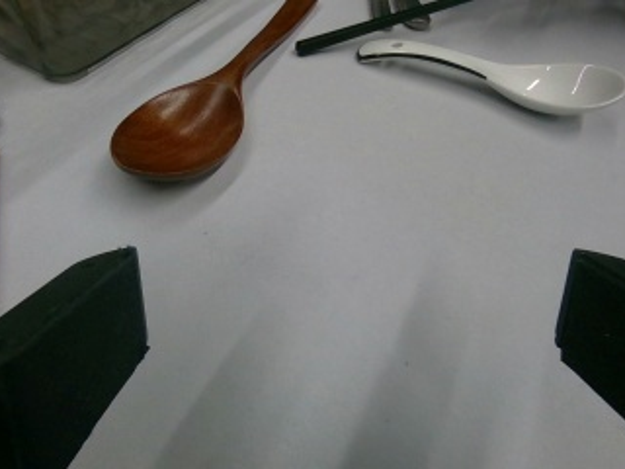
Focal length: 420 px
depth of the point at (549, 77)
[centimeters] I'd estimate 22.1 centimeters.
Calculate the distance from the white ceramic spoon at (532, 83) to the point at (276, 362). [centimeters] Just about 19.4 centimeters.
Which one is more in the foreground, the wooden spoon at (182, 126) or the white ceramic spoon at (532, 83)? The wooden spoon is closer to the camera.
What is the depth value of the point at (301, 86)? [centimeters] 20.9 centimeters.
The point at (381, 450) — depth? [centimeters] About 11.7 centimeters from the camera.
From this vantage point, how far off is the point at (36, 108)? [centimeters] 17.6 centimeters from the camera.
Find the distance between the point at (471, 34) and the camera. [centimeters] 26.5 centimeters.
